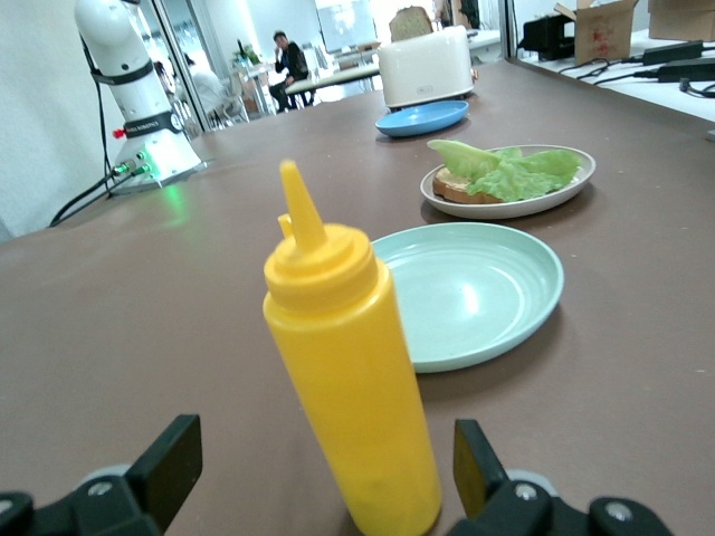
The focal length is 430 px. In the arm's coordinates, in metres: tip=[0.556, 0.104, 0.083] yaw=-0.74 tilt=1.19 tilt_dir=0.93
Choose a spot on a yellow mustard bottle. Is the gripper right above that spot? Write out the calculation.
Yellow mustard bottle: pixel (331, 315)
Where the gripper would land: (331, 427)
Gap right in the picture ~ 0.015 m
Gap up in the picture ~ -0.005 m, after correcting for the viewing angle (in raw pixels, the point is above the landing spot)
Picture right, in the arm's axes = (cos(yaw), sin(yaw)) = (cos(-0.74), sin(-0.74)) = (0.738, -0.674)
Picture up, in the arm's axes = (-sin(yaw), cos(yaw)) = (0.674, 0.738)
Move = gap right * picture right + gap up * picture up = 0.015 * (0.738, -0.674) + (-0.005) * (0.674, 0.738) = (0.008, -0.014) m
New position = tip + move = (0.556, 0.104) + (0.008, -0.014) = (0.564, 0.090) m
Distance to move = sqrt(0.008**2 + (-0.014)**2) = 0.016 m
Lined up (within 0.02 m)? 0.016 < 0.02, so yes
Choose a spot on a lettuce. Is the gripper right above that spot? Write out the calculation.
Lettuce: pixel (509, 175)
Where the gripper would land: (331, 427)
Gap right in the picture ~ 0.171 m
Gap up in the picture ~ 0.340 m
Picture right, in the arm's axes = (cos(yaw), sin(yaw)) = (cos(-0.74), sin(-0.74)) = (0.738, -0.674)
Picture up, in the arm's axes = (-sin(yaw), cos(yaw)) = (0.674, 0.738)
Move = gap right * picture right + gap up * picture up = 0.171 * (0.738, -0.674) + 0.340 * (0.674, 0.738) = (0.355, 0.136) m
New position = tip + move = (0.556, 0.104) + (0.355, 0.136) = (0.911, 0.240) m
Distance to move = sqrt(0.355**2 + 0.136**2) = 0.380 m
Lined up (within 0.02 m)? 0.380 >= 0.02, so no
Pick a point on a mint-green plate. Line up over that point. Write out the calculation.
Mint-green plate: pixel (480, 285)
Where the gripper would land: (331, 427)
Gap right in the picture ~ 0.098 m
Gap up in the picture ~ 0.192 m
Picture right, in the arm's axes = (cos(yaw), sin(yaw)) = (cos(-0.74), sin(-0.74)) = (0.738, -0.674)
Picture up, in the arm's axes = (-sin(yaw), cos(yaw)) = (0.674, 0.738)
Move = gap right * picture right + gap up * picture up = 0.098 * (0.738, -0.674) + 0.192 * (0.674, 0.738) = (0.202, 0.076) m
New position = tip + move = (0.556, 0.104) + (0.202, 0.076) = (0.758, 0.180) m
Distance to move = sqrt(0.202**2 + 0.076**2) = 0.216 m
Lined up already (within 0.02 m)? 0.216 >= 0.02, so no
